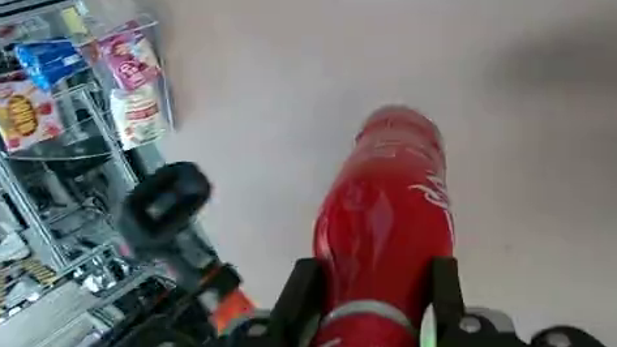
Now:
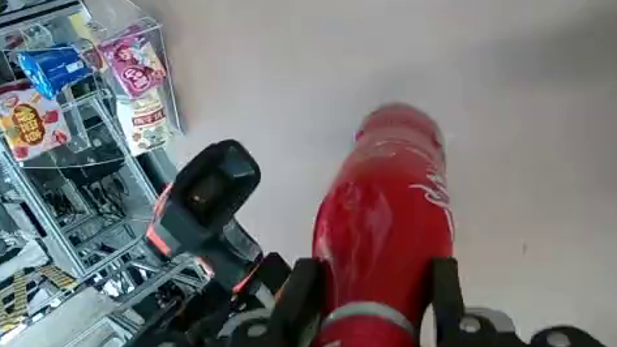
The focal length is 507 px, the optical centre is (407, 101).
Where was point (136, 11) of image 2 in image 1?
[133, 7]
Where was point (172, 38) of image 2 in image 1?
[169, 35]
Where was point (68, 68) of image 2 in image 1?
[65, 61]
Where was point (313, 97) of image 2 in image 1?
[308, 98]
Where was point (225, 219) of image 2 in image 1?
moved
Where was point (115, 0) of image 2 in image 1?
out of view
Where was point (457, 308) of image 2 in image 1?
on the gripper
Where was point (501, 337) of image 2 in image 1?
on the gripper
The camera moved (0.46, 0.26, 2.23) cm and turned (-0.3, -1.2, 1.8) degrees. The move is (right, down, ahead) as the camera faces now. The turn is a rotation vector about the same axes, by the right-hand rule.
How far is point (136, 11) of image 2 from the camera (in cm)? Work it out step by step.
Match in image 1: (133, 7)
Lens distortion: small
With the camera's turn undone = (133, 7) rotated by (0.3, 1.2, -1.8) degrees = (144, 14)
Parallax in x = 144 − 136 = 8 px, too small to triangulate
Depth ≈ 105.9 cm
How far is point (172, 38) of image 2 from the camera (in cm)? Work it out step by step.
Match in image 1: (169, 35)
Lens distortion: small
With the camera's turn undone = (169, 35) rotated by (0.3, 1.2, -1.8) degrees = (180, 40)
Parallax in x = 180 − 172 = 8 px, too small to triangulate
Depth ≈ 100.8 cm
